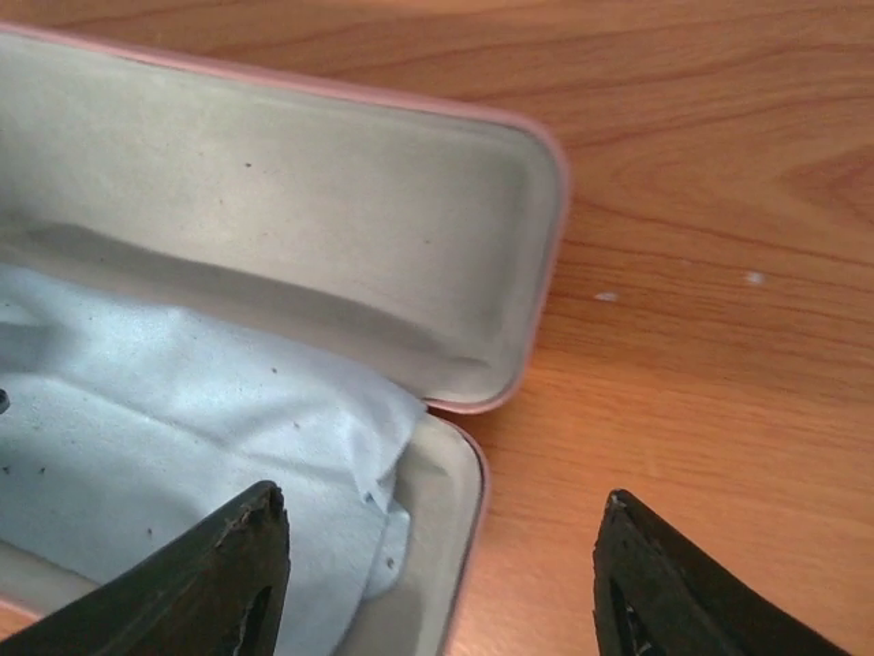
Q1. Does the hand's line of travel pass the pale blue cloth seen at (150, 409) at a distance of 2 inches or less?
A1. no

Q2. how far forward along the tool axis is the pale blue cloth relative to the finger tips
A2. Roughly 1.7 inches.

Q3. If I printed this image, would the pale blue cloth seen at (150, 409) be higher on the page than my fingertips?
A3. Yes.

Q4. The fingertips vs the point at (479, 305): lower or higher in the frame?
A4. Lower.

